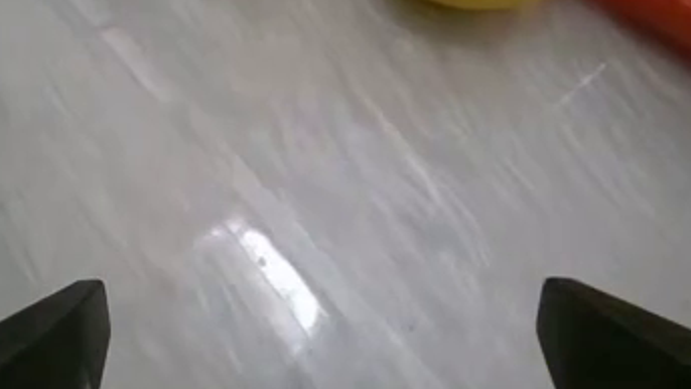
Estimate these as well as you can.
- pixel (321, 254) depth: 211 millimetres.
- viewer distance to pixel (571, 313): 102 millimetres.
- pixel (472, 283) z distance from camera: 215 millimetres.
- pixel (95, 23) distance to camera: 225 millimetres.
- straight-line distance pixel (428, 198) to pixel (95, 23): 131 millimetres.
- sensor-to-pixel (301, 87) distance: 231 millimetres.
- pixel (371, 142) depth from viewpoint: 227 millimetres.
